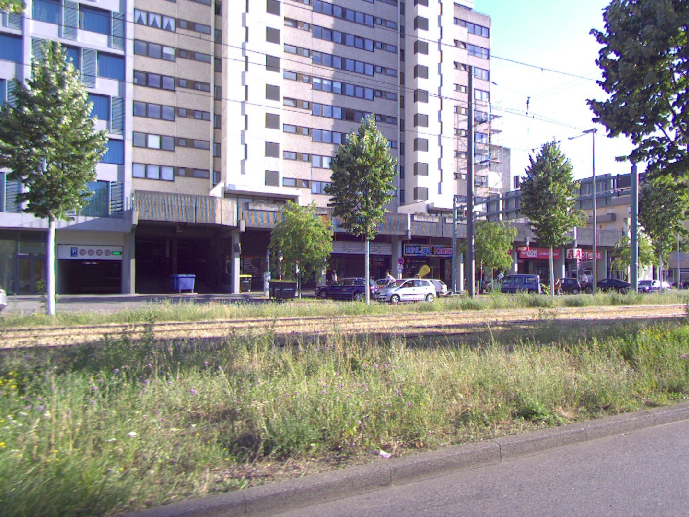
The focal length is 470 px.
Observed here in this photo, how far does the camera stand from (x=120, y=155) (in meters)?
33.0

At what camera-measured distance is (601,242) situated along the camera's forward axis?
182 ft

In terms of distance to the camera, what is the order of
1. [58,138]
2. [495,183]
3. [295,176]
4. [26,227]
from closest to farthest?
[58,138] < [26,227] < [295,176] < [495,183]

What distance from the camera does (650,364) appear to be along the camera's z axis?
19.0ft

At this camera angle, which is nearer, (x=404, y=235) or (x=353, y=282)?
(x=353, y=282)

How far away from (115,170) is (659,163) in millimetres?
32732

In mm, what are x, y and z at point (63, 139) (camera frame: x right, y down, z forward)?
(-7595, -3076, 12976)

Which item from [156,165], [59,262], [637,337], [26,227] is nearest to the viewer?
[637,337]

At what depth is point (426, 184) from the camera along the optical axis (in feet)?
182

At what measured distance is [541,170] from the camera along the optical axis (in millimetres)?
21490

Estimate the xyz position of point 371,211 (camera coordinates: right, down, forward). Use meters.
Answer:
(1.00, -1.65, 17.20)

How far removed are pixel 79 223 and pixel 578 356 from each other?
3250 cm

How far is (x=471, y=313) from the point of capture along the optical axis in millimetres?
14303

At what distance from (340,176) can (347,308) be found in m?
4.86

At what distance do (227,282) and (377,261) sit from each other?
16949mm

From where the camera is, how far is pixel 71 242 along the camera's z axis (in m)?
33.6

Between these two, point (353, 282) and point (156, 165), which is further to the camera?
point (156, 165)

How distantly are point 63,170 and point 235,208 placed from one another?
21234 millimetres

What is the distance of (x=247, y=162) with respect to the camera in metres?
46.0

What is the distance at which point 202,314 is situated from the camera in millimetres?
13433

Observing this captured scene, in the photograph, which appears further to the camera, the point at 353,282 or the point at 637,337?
the point at 353,282

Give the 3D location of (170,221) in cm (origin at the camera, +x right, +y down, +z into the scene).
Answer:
(-1411, -290, 3873)

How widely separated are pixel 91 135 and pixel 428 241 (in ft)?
114
